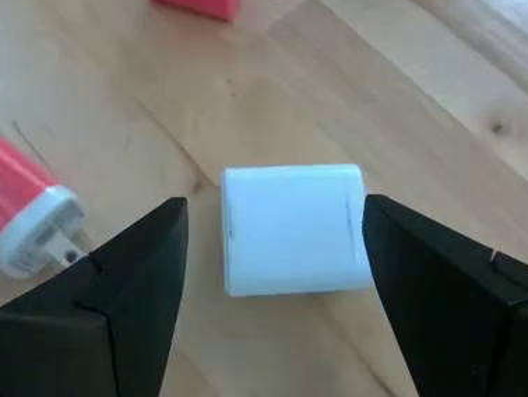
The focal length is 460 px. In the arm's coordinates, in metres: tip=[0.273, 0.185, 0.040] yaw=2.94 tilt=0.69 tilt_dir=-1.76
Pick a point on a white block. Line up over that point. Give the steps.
White block: pixel (291, 204)
Spot straight below the gripper: (280, 240)
Offset right in the picture ≈ 0.004 m
Offset up in the picture ≈ 0.011 m
Picture right, in the arm's axes = (cos(yaw), sin(yaw)) = (cos(2.94), sin(2.94)) = (-0.980, 0.200)
Picture up, in the arm's axes = (-sin(yaw), cos(yaw)) = (-0.200, -0.980)
Move = offset right × picture right + offset up × picture up = 0.004 × (-0.980, 0.200) + 0.011 × (-0.200, -0.980) = (-0.006, -0.010) m
Target = tip + move = (0.273, 0.185) + (-0.006, -0.010) = (0.267, 0.175) m
Length of the move = √((-0.006)² + (-0.010)²) = 0.012 m
Already lined up (within 0.02 m)? 0.012 < 0.02, so yes
